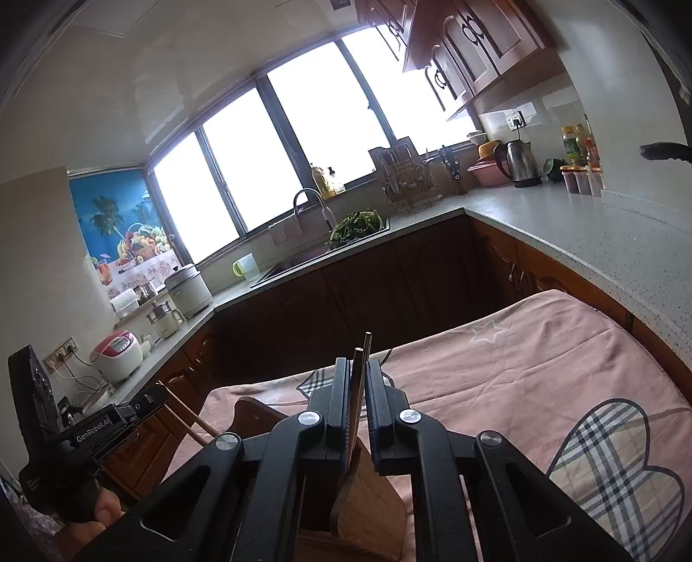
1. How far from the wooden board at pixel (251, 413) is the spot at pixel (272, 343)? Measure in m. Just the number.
1.34
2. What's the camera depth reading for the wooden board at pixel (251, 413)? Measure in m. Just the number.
0.17
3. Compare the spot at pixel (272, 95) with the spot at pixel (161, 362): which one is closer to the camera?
spot at pixel (161, 362)
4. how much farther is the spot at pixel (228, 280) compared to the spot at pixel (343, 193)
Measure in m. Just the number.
0.36
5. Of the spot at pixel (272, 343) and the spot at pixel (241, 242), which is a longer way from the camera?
spot at pixel (241, 242)
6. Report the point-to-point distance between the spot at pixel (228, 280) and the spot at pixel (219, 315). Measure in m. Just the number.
0.63
